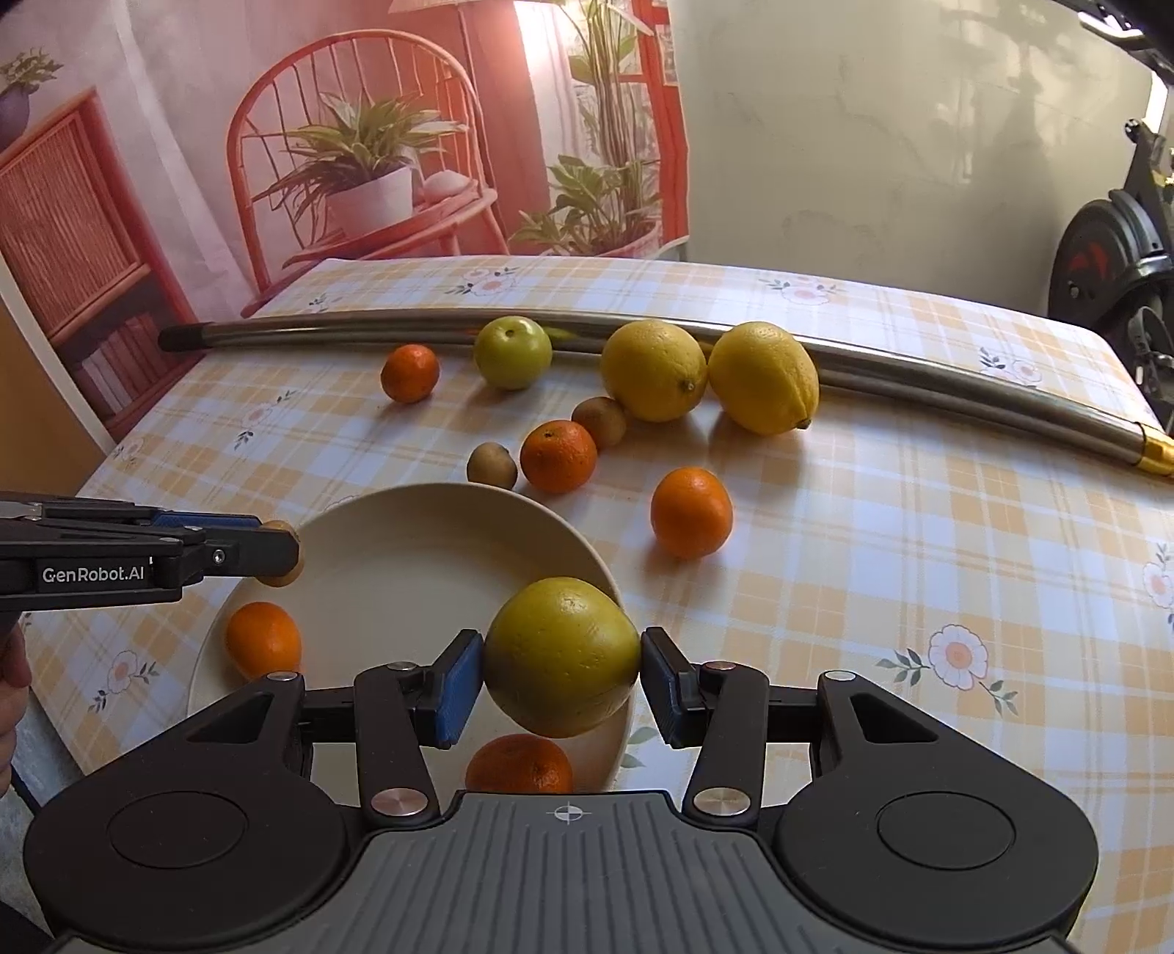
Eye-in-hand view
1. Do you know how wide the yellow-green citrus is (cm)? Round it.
4 cm
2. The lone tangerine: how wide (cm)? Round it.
4 cm
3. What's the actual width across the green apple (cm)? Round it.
5 cm
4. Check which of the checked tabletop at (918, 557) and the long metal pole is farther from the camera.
The long metal pole
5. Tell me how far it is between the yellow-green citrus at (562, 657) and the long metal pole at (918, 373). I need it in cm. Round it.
28 cm
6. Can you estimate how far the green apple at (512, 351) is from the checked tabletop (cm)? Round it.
25 cm
